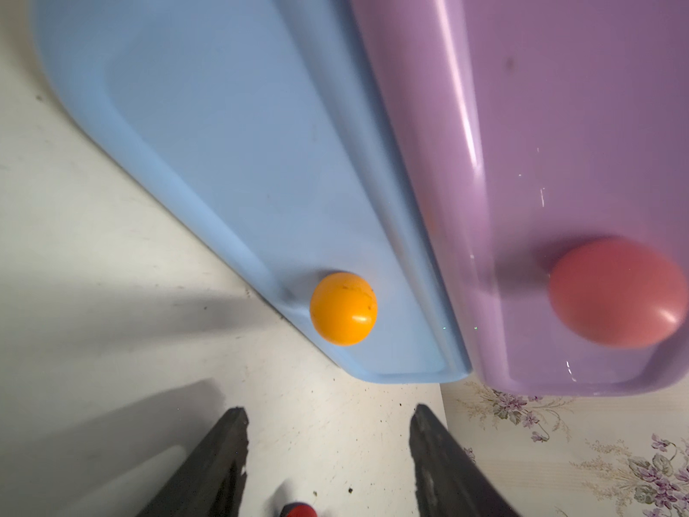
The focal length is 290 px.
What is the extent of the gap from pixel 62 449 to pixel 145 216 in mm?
54

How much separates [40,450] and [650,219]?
0.451 ft

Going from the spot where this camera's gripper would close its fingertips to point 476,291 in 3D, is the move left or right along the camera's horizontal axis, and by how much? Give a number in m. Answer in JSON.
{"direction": "right", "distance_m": 0.045}

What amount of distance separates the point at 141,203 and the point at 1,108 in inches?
1.20

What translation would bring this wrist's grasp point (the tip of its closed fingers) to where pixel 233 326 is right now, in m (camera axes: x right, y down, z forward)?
(-0.037, -0.025, 0.013)

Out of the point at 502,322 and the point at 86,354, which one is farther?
the point at 502,322

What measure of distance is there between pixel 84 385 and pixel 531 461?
665 millimetres

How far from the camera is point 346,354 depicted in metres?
0.145

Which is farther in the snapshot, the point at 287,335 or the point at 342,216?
the point at 287,335

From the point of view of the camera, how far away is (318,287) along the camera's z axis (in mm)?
101

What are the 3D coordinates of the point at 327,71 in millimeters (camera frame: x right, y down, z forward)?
(-3, -33, 55)

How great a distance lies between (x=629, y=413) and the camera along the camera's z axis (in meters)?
0.480

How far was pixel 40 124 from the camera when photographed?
6.2 cm

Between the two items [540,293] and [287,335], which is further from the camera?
[287,335]

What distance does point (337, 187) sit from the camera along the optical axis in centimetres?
7.4

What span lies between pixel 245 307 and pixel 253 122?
0.073 metres

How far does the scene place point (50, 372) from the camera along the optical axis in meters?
0.060

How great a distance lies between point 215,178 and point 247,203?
0.010 meters

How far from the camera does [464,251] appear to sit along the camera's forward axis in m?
0.079

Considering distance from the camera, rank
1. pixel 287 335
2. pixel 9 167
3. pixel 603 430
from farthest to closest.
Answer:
1. pixel 603 430
2. pixel 287 335
3. pixel 9 167

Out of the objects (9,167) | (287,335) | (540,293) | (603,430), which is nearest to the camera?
(9,167)

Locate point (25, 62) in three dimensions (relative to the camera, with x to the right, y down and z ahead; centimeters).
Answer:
(-7.2, -4.1, 6.1)

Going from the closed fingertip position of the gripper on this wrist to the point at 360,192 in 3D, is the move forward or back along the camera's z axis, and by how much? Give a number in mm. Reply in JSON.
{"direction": "back", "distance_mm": 22}

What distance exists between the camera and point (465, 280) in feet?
0.287

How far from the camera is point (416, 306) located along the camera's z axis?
108 mm

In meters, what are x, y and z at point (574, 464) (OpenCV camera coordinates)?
(0.375, 0.315, 0.499)

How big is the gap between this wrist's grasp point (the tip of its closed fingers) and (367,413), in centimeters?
12.9
